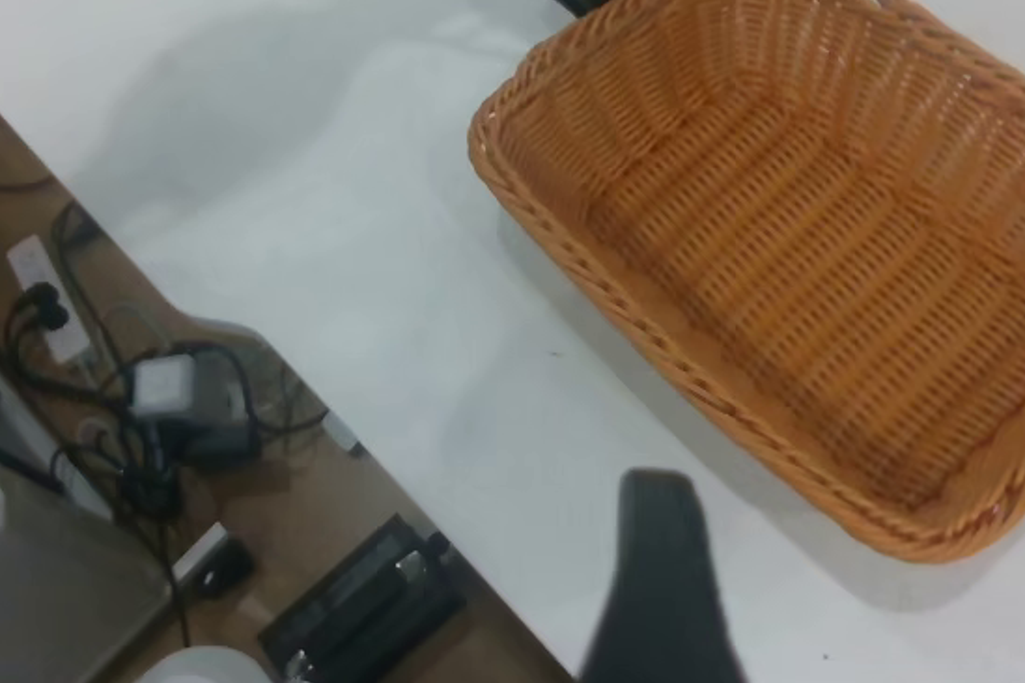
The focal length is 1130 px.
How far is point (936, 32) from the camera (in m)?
0.513
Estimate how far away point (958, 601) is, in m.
0.494
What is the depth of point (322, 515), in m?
1.484
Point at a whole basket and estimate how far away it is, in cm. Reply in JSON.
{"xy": [816, 219], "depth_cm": 57.4}
